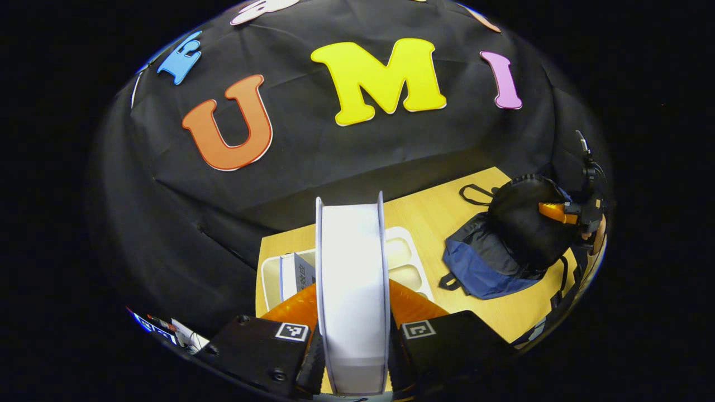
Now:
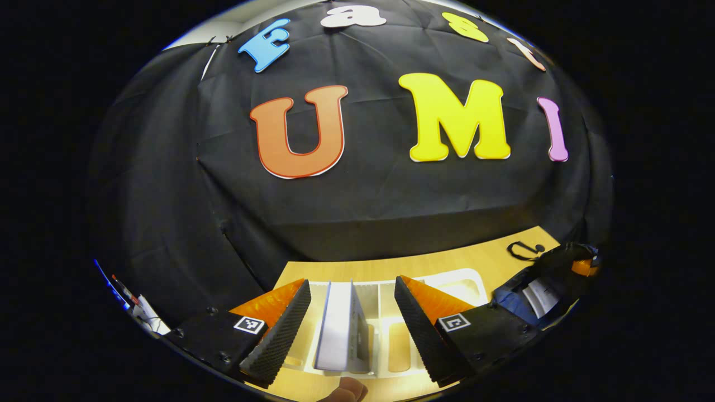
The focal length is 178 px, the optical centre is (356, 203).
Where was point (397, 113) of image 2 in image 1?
[316, 86]
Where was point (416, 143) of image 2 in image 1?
[340, 109]
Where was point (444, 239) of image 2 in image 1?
[390, 189]
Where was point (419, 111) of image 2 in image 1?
[336, 80]
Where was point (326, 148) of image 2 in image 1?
[257, 135]
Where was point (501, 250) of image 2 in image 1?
[453, 195]
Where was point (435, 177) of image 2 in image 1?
[366, 136]
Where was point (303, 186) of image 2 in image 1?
[249, 172]
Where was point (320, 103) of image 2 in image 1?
[240, 96]
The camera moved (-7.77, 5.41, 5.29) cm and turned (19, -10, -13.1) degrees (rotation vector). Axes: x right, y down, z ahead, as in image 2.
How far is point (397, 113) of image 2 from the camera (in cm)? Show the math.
Match in image 1: (316, 86)
Lens distortion: too large to triangulate
Depth by eye: about 41.3 cm
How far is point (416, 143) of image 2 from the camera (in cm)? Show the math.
Match in image 1: (340, 109)
Lens distortion: too large to triangulate
Depth by eye: about 44.2 cm
